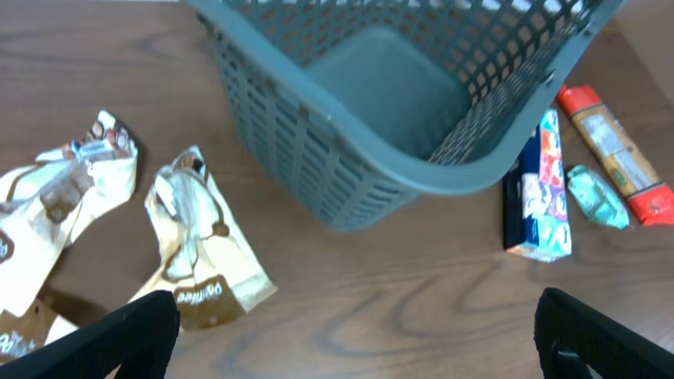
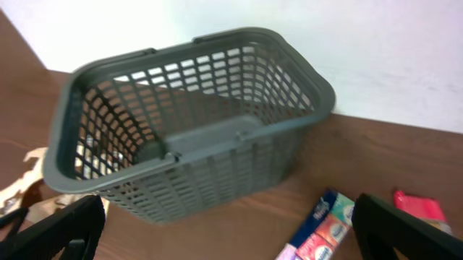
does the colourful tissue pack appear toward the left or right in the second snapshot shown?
right
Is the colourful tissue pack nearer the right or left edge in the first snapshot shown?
right
